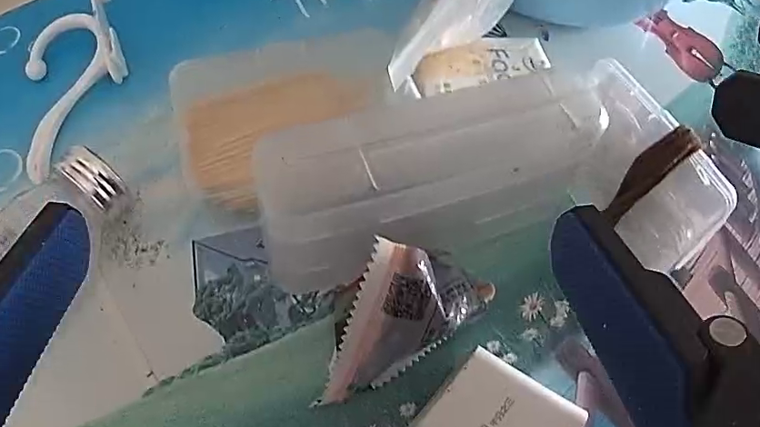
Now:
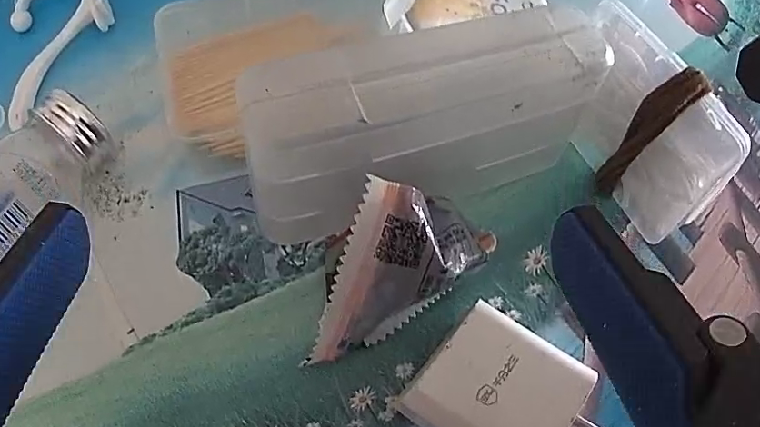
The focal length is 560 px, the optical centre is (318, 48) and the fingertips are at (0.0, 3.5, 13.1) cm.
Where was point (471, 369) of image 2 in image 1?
[470, 410]
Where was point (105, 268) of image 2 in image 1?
[125, 314]
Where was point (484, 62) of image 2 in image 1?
[485, 128]
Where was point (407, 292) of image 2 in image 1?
[412, 341]
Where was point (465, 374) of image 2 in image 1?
[464, 414]
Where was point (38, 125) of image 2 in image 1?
[59, 180]
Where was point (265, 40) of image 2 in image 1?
[276, 99]
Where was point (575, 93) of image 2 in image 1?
[571, 154]
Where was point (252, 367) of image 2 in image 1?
[265, 408]
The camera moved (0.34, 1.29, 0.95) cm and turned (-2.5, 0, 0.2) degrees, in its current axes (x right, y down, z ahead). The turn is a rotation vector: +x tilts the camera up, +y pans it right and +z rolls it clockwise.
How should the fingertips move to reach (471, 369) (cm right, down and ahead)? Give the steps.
Same point in image 1: (470, 410)
Lens distortion: too large to triangulate
Depth ≈ 12.7 cm
Right of the camera ≈ 4.1 cm
Down from the camera ≈ 8.5 cm
Offset = (right, down, depth) − fingertips = (4.1, 8.5, 12.7) − (0.0, 3.5, 13.1) = (4.1, 5.0, -0.4) cm
Would closing now pinch that exact spot? no
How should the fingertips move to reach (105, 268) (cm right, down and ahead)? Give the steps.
Same point in image 1: (125, 314)
Lens distortion: too large to triangulate
Depth ≈ 16.8 cm
Right of the camera ≈ -7.1 cm
Down from the camera ≈ 7.4 cm
Offset = (right, down, depth) − fingertips = (-7.1, 7.4, 16.8) − (0.0, 3.5, 13.1) = (-7.1, 3.9, 3.7) cm
Would closing now pinch that exact spot? no
